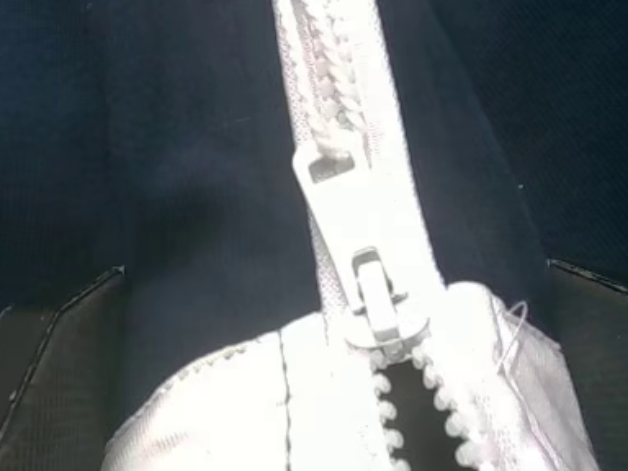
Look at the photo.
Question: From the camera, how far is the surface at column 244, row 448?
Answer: Roughly 81 mm

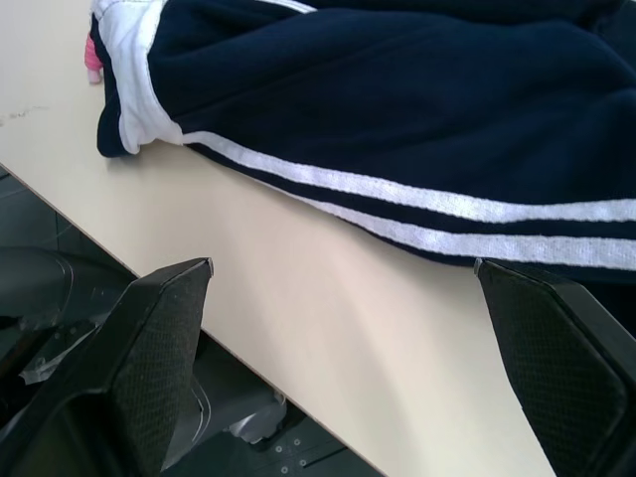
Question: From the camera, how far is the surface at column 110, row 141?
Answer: Roughly 236 mm

